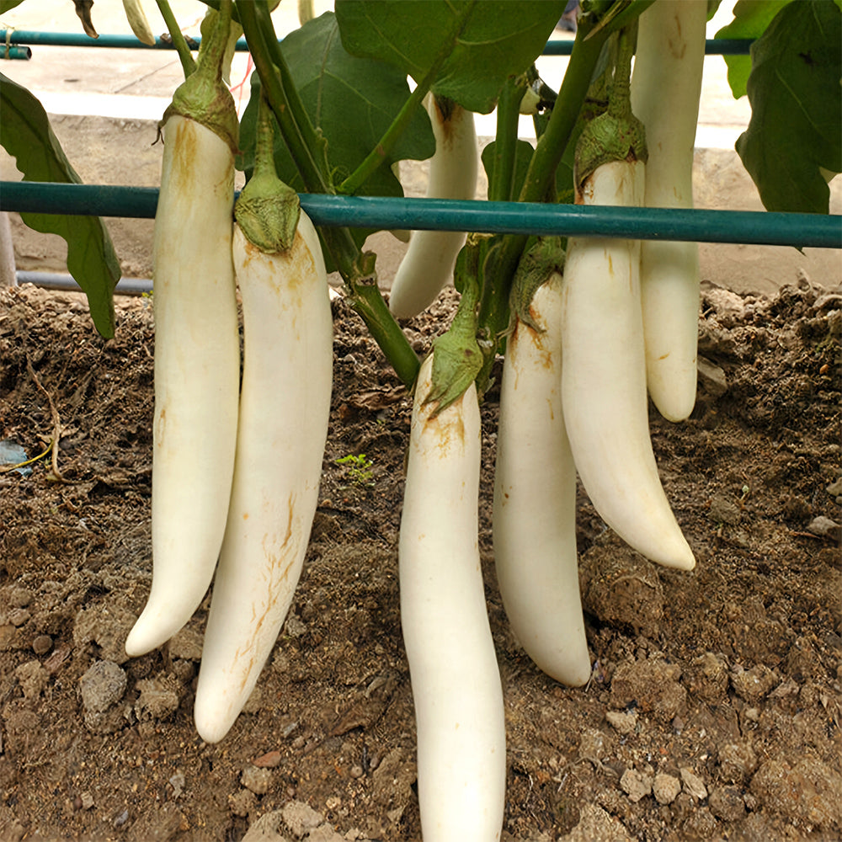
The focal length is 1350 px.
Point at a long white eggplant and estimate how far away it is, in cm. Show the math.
Position in the image: (189, 375)
Edges: (159, 645), (197, 123)
Apparent size = sqrt((197 - 159)^2 + (645 - 123)^2) = 523 px
Actual size ≈ 23.2 cm
Depth = focal length * actual size / apparent size = 1350 * 23.2 / 523 = 59.9 cm
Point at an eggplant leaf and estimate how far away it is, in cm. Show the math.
Position in the image: (343, 109)
Edges: (283, 40), (402, 194)
Apparent size = sqrt((402 - 283)^2 + (194 - 40)^2) = 195 px
Actual size ≈ 11.1 cm
Depth = focal length * actual size / apparent size = 1350 * 11.1 / 195 = 76.8 cm
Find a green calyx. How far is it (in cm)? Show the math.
Position in the image: (458, 338)
Edges: (436, 414), (475, 246)
Apparent size = sqrt((475 - 436)^2 + (414 - 246)^2) = 172 px
Actual size ≈ 8.5 cm
Depth = focal length * actual size / apparent size = 1350 * 8.5 / 172 = 66.7 cm
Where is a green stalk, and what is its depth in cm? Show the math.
Position in the image: (540, 174)
Edges: (484, 328), (593, 25)
Apparent size = sqrt((593 - 484)^2 + (328 - 25)^2) = 322 px
Actual size ≈ 16.0 cm
Depth = focal length * actual size / apparent size = 1350 * 16.0 / 322 = 67.1 cm
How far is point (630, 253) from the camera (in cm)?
62.5
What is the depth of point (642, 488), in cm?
61.6
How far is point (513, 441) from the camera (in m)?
0.679
